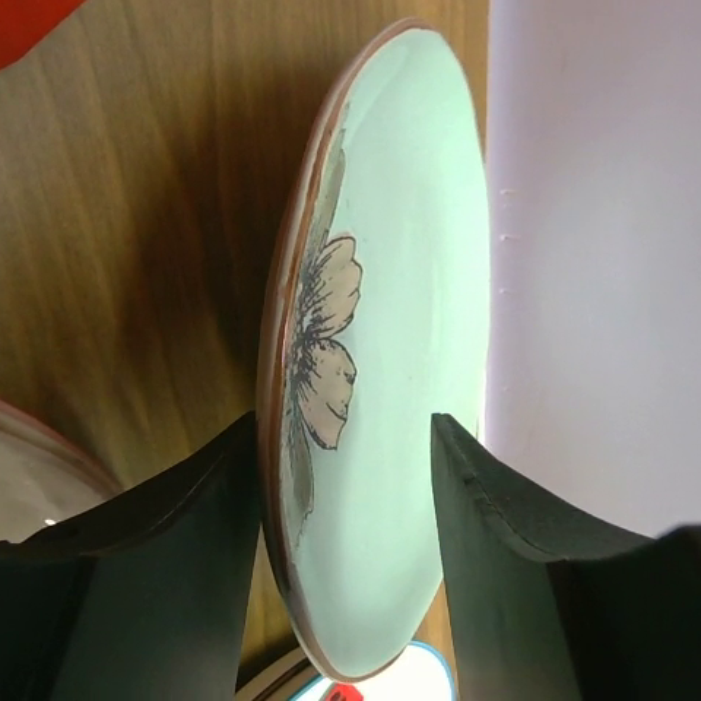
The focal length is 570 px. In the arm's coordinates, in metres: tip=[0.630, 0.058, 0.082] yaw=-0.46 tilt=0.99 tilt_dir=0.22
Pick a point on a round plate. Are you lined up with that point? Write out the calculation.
Round plate: at (377, 320)
Spot straight below the gripper: (219, 380)
Error right in the image ≈ 0.047 m
Error up in the image ≈ 0.015 m
Image right, in the arm's axes = (cos(yaw), sin(yaw)) = (cos(-0.46), sin(-0.46)) = (0.896, -0.444)
Image up, in the arm's axes = (-sin(yaw), cos(yaw)) = (0.444, 0.896)
Move = error right × image right + error up × image up = 0.047 × (0.896, -0.444) + 0.015 × (0.444, 0.896) = (0.049, -0.007) m
Goal = tip + move = (0.630, 0.058) + (0.049, -0.007) = (0.679, 0.051) m
Length of the move = √(0.049² + (-0.007)²) = 0.049 m
Lined up (within 0.02 m)? 0.049 ≥ 0.02, so no
